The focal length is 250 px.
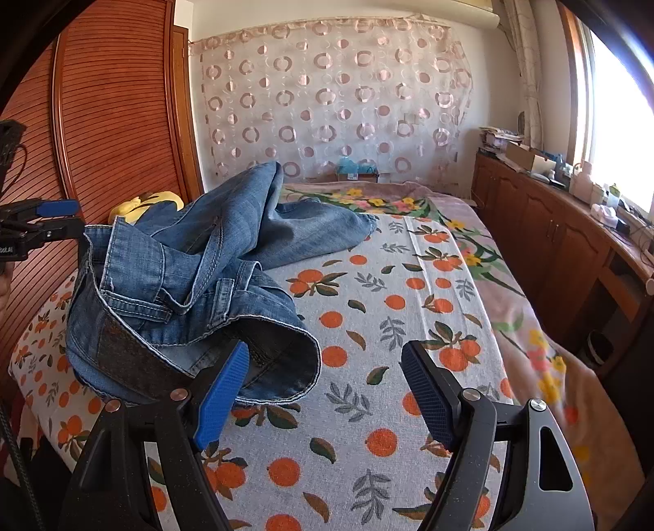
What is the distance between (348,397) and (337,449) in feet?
0.146

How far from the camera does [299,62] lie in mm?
1369

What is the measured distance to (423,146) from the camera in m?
1.665

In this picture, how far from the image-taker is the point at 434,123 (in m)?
1.551

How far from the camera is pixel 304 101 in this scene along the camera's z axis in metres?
1.559

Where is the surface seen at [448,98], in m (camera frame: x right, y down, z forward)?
(0.940, -1.375, 1.408)

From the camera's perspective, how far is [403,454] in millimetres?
138

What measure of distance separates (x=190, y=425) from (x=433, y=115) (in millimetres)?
2116

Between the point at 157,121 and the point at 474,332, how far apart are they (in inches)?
46.82

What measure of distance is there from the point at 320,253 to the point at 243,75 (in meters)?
2.010

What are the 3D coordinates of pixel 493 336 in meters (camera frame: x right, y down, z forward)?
(0.174, 0.063, 0.217)

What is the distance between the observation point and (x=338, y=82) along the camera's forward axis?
145.1 centimetres

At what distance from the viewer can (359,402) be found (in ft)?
0.579

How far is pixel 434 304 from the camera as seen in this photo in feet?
0.865

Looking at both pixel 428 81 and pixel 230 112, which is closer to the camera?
pixel 428 81

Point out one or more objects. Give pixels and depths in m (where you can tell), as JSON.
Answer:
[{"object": "orange-print sheet", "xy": [408, 306], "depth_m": 0.262}, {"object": "floral blanket", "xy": [531, 318]}, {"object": "jeans", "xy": [196, 277]}, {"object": "wooden wardrobe", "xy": [122, 122]}]

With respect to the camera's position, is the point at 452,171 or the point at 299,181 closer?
the point at 452,171

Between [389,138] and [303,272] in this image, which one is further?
[389,138]
